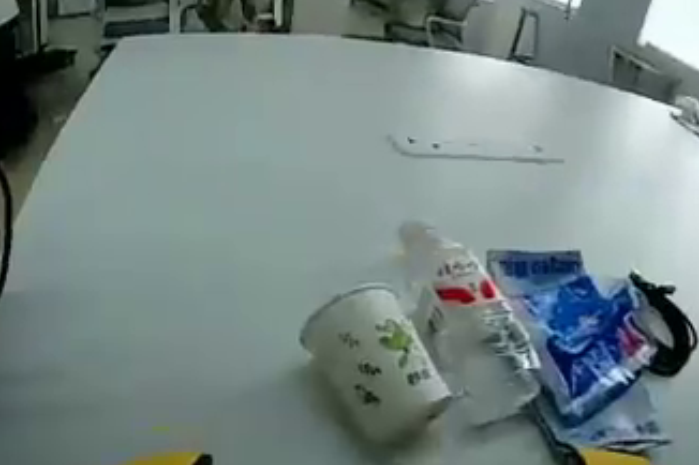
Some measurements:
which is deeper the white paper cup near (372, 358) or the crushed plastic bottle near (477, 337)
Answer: the crushed plastic bottle
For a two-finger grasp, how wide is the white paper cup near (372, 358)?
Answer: 0.056 m
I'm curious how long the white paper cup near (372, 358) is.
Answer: 0.089 m
